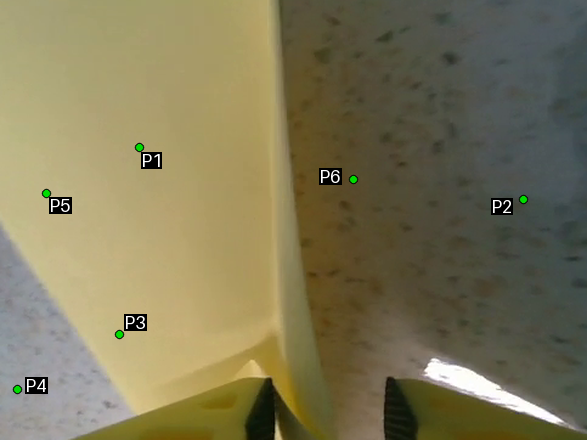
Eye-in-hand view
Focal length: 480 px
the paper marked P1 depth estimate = 5.5 in.
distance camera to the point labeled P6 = 4.1 in.
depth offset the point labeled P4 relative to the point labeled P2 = 5.7 in.
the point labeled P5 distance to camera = 6.8 in.
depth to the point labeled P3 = 6.7 in.
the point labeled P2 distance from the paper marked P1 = 4.1 in.
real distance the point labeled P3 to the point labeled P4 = 3.9 in.
